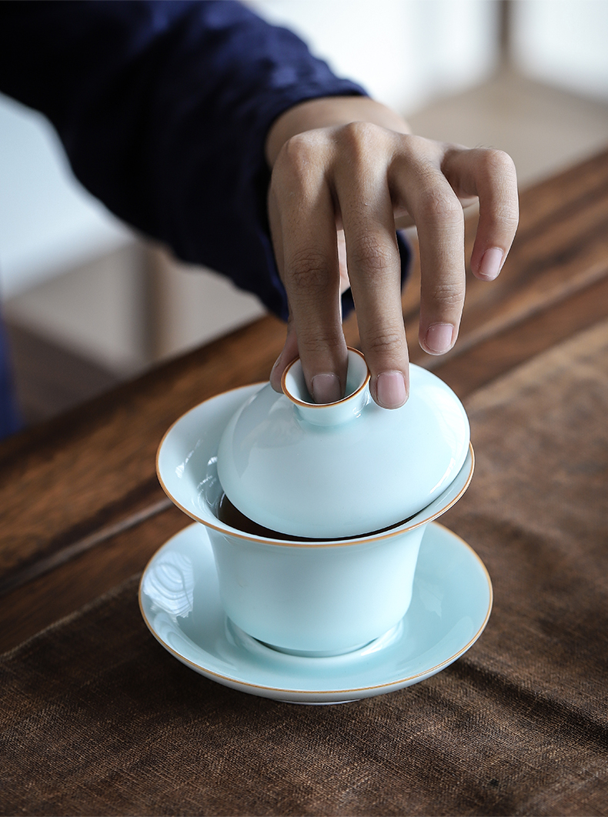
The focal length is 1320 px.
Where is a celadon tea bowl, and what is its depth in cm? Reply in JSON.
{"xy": [304, 566], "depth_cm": 40.3}
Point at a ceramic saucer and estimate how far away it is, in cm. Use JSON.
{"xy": [301, 676], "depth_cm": 41.7}
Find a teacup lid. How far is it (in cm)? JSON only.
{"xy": [342, 455], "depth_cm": 39.7}
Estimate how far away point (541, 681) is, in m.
0.42
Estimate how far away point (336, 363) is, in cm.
42.1
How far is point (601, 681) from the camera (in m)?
0.42
